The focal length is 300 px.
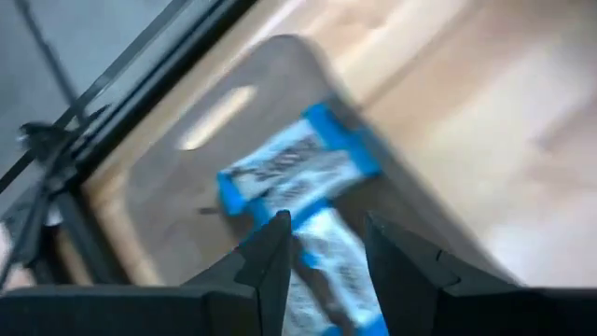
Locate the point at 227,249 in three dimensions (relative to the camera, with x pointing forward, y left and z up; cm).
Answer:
(23.6, 5.8, -6.2)

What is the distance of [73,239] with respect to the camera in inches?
10.17

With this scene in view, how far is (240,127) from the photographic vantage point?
0.812ft

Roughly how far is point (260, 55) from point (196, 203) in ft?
0.44

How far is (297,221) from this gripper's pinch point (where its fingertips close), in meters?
0.09

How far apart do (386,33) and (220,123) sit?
14.8 centimetres

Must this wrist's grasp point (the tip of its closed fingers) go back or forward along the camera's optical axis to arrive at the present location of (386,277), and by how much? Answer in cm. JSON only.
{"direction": "back", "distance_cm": 2.6}

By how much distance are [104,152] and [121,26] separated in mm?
1534

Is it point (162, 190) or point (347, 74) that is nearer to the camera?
point (347, 74)

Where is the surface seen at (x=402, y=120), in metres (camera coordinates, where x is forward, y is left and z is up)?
(0.211, -0.071, 0.035)

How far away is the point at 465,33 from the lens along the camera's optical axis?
0.21m

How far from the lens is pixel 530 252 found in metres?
0.18

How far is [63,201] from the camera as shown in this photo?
0.27 metres

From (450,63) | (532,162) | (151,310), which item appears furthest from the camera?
(450,63)

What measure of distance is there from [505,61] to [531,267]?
13.1 cm

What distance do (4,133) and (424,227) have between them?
2218mm

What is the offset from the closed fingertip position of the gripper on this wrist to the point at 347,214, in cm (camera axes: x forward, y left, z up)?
(10.3, -2.2, -1.2)

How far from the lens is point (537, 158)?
184 mm

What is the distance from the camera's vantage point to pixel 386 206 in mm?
206

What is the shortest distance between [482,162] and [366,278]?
10.5 cm

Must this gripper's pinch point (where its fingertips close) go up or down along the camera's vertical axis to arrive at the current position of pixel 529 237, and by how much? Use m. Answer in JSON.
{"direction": "down", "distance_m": 0.021}

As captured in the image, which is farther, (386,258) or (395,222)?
(395,222)

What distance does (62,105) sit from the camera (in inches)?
59.81

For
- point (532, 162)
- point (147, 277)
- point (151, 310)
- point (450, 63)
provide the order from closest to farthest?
1. point (151, 310)
2. point (532, 162)
3. point (450, 63)
4. point (147, 277)

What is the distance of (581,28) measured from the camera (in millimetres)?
186

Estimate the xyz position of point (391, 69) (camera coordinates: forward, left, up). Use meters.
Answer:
(0.218, -0.065, 0.073)

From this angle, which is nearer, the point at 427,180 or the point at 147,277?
the point at 427,180
